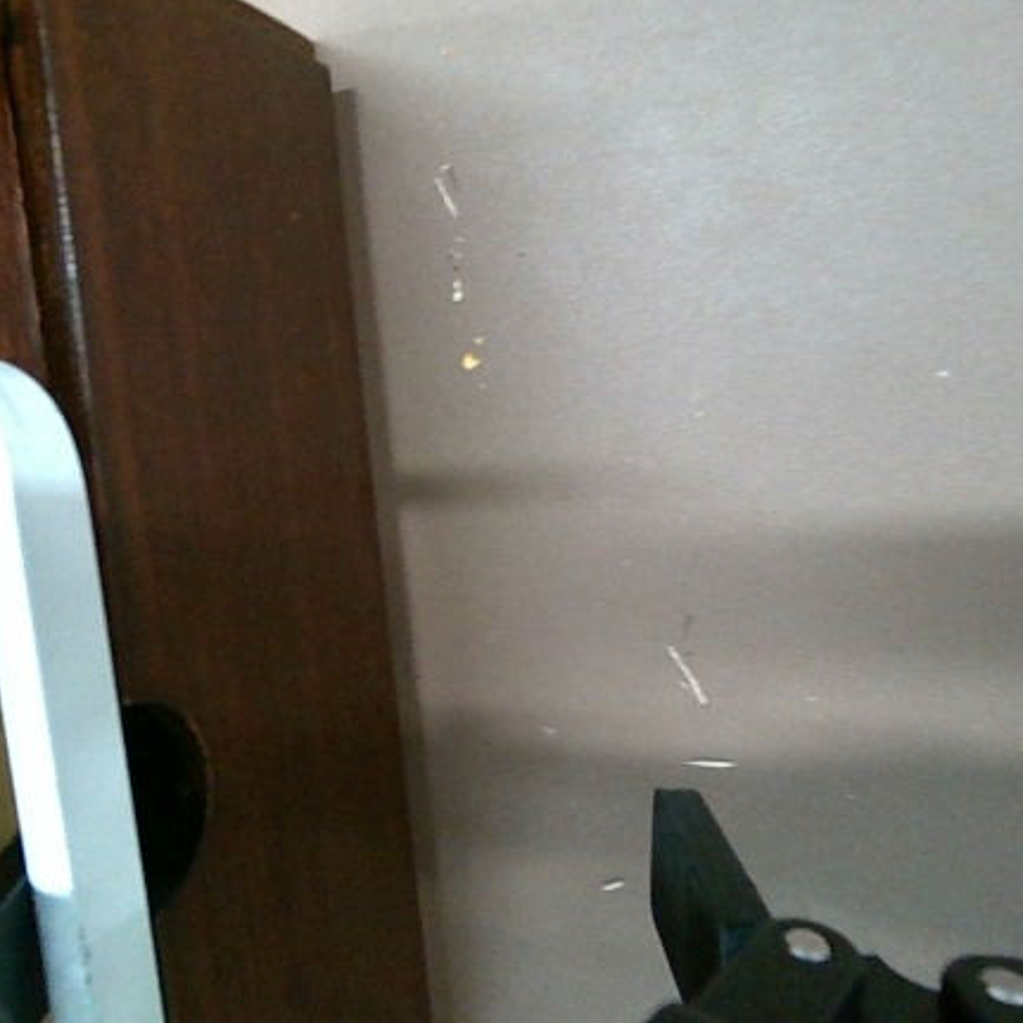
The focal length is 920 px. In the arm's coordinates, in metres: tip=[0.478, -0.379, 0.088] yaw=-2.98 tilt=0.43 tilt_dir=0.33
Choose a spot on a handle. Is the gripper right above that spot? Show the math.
Handle: pixel (3, 430)
Going straight down, the gripper lands at: (549, 639)
Gap right in the image ≈ -0.027 m
Gap up in the image ≈ 0.073 m
Image right, in the arm's axes = (cos(yaw), sin(yaw)) = (cos(-2.98), sin(-2.98)) = (-0.987, -0.161)
Image up, in the arm's axes = (-sin(yaw), cos(yaw)) = (0.161, -0.987)
Move = gap right × image right + gap up × image up = -0.027 × (-0.987, -0.161) + 0.073 × (0.161, -0.987) = (0.038, -0.068) m
Goal = tip + move = (0.478, -0.379) + (0.038, -0.068) = (0.516, -0.447) m
Length of the move = √(0.038² + (-0.068)²) = 0.078 m
Lined up (within 0.02 m)? 0.078 ≥ 0.02, so no
